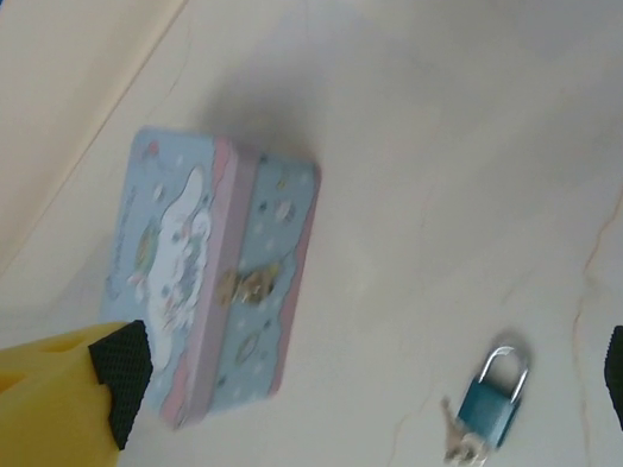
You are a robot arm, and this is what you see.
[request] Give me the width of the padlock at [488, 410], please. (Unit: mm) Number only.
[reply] 24
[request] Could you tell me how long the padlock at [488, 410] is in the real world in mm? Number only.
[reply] 48
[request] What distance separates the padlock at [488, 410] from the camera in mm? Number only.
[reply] 229
